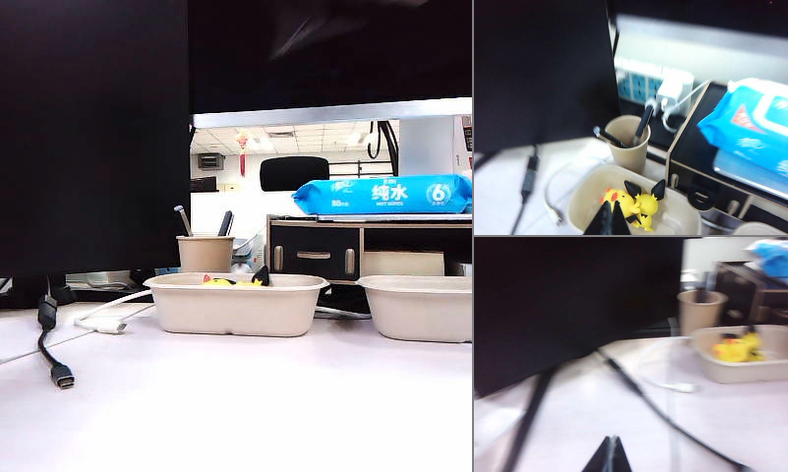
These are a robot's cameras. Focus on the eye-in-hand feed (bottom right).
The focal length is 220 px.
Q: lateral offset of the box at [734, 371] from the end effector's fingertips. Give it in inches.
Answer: 5.6in to the right
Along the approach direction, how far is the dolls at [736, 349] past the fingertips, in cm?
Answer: 24.1cm
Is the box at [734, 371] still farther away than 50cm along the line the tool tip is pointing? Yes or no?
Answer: no
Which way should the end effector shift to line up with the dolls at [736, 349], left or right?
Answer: right
